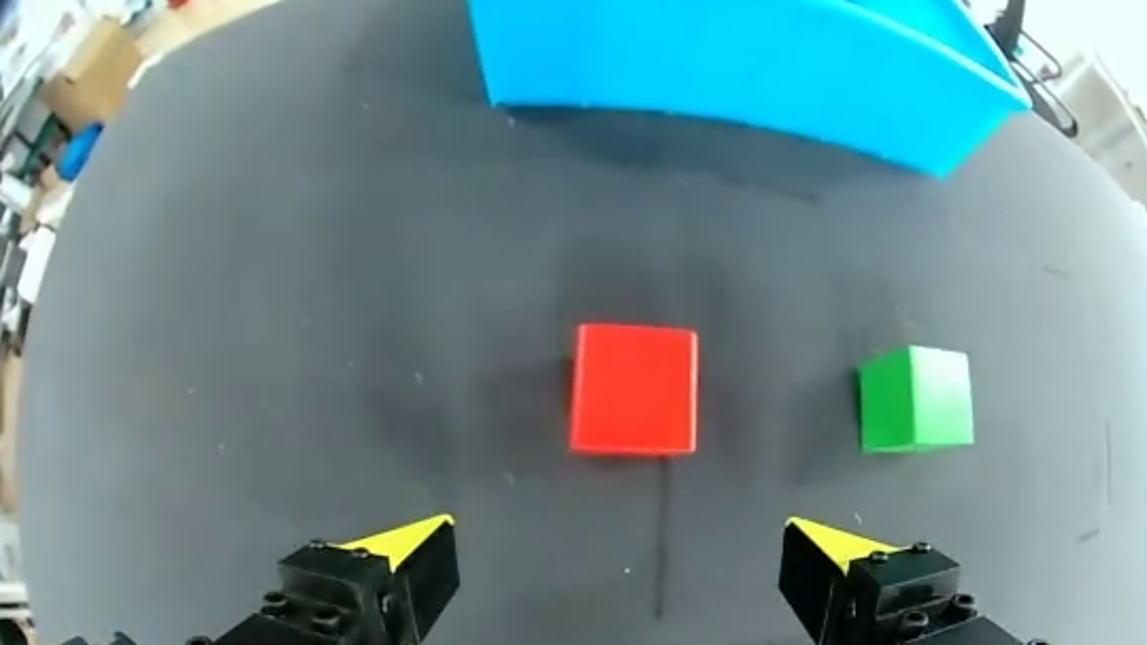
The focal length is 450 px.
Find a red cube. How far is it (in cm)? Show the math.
Position in the image: (637, 388)
Endpoints: (632, 455), (636, 323)
Apparent span = sqrt((636 - 632)^2 + (455 - 323)^2) = 132 px
Real span ≈ 3.1 cm
Distance from the camera = focal length * real span / apparent span = 450 * 3.1 / 132 = 10.6 cm
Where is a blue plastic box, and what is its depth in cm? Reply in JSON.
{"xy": [728, 18], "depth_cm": 11.1}
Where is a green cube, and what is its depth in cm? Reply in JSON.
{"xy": [918, 397], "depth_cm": 11.2}
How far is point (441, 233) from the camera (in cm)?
14.0
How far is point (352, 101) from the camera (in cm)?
15.3
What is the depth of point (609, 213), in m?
0.147
